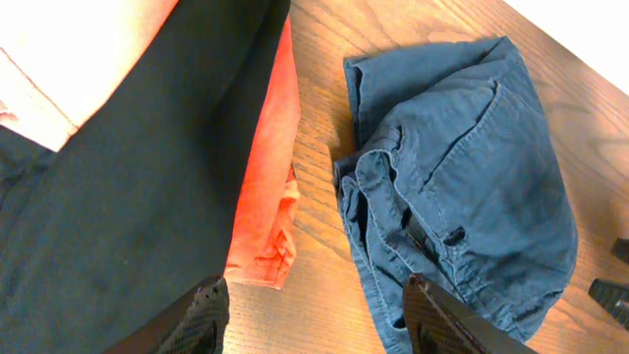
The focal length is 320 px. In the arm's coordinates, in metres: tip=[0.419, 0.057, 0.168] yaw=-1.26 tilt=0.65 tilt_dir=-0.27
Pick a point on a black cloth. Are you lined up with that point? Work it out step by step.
Black cloth: at (119, 207)
Where the gripper would land if lowered straight down: (235, 236)
Offset right in the picture ~ -0.076 m
Offset up in the picture ~ 0.022 m
Picture right, in the arm's axes = (cos(yaw), sin(yaw)) = (cos(-1.26), sin(-1.26)) = (0.306, -0.952)
Picture up, in the arm's axes = (-sin(yaw), cos(yaw)) = (0.952, 0.306)
Move = offset right * picture right + offset up * picture up = -0.076 * (0.306, -0.952) + 0.022 * (0.952, 0.306) = (-0.002, 0.079) m
Target = tip + move = (0.419, 0.057) + (-0.002, 0.079) = (0.417, 0.136) m
Distance to move = sqrt((-0.002)**2 + 0.079**2) = 0.079 m
Lined up (within 0.02 m)? 0.079 >= 0.02, so no
